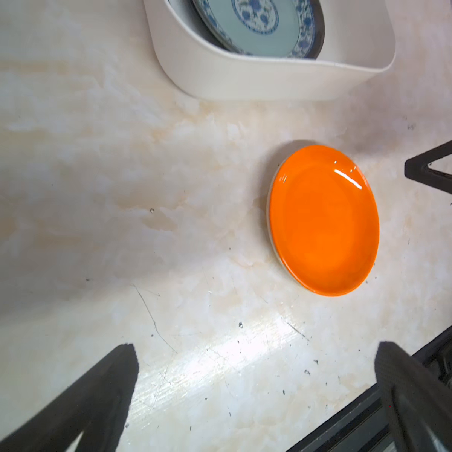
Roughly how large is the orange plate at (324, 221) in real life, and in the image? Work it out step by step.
Real span ≈ 15.6 cm
Edge pixels: (318, 145), (327, 296)
Span in pixels = √((327 − 318)² + (296 − 145)²) = 151 px
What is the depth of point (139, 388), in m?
0.192
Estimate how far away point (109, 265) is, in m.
0.195
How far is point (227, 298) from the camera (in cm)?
23.3
